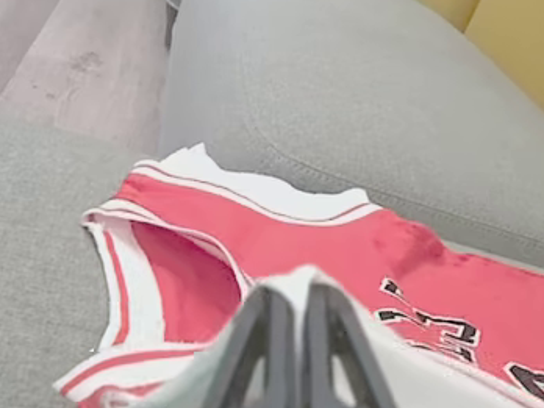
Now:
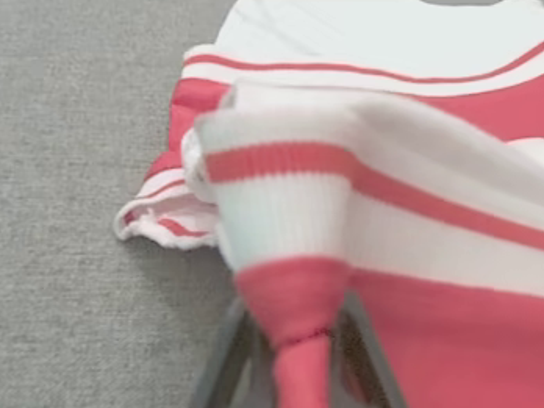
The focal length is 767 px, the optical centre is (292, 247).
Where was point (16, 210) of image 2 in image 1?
[5, 353]
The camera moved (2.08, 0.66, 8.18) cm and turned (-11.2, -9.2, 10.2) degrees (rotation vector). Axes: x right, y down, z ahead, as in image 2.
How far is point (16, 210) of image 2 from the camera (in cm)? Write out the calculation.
In image 1: (5, 353)
Lens distortion: small
With the camera's turn undone = (5, 353) rotated by (11.2, 9.2, -10.2) degrees = (150, 237)
Shift in x = 150 - 16 = 134 px
Pixels from centre = 150 - 292 = -142 px
Depth = (focal length * move right - pixels from centre * move ahead) / shift = (767 * 2.08 - (-142) * 8.18) / 134 = (1595.36 - (-1161.56)) / 134 = 2756.92 / 134 = 20.6 cm
